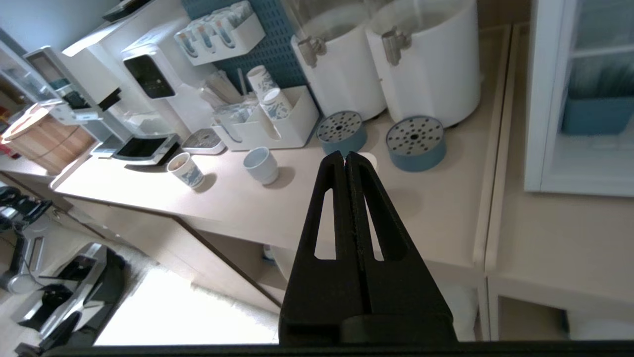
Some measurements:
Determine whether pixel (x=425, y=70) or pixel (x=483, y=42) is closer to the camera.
Pixel (x=425, y=70), it seems.
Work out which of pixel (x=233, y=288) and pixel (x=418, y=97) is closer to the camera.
Pretty sure it's pixel (x=418, y=97).
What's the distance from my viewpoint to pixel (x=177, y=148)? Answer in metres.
I'd estimate 1.18 metres.
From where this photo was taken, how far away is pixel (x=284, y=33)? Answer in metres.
0.83 metres.
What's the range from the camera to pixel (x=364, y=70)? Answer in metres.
Pixel (x=364, y=70) sits about 0.76 metres away.
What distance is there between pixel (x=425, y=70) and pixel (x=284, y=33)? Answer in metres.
Close to 0.39 metres.
